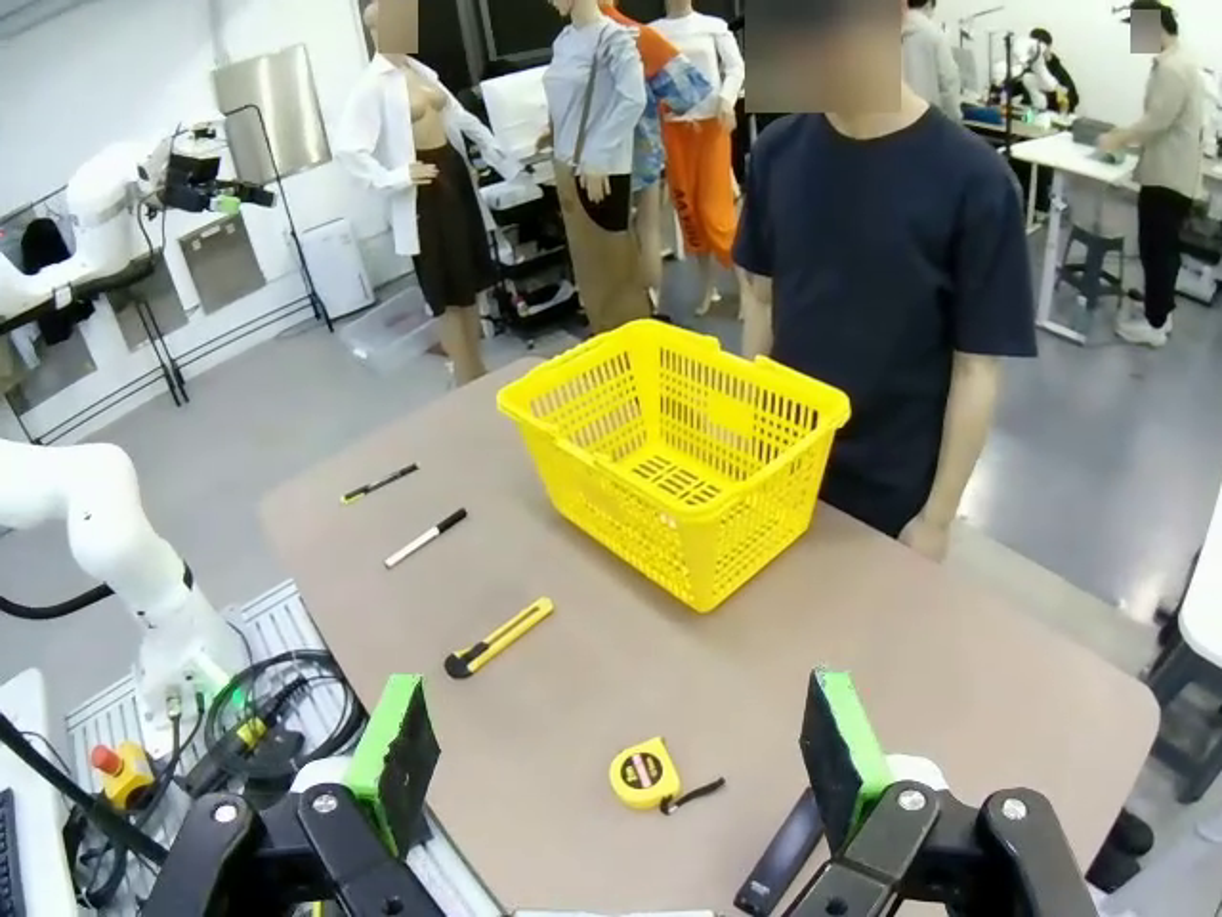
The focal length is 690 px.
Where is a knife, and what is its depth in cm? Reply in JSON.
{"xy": [499, 637], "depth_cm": 76.1}
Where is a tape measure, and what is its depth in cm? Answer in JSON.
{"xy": [644, 772], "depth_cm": 59.4}
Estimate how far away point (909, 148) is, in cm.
69.3
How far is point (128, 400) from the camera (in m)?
3.632
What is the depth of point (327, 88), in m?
3.701
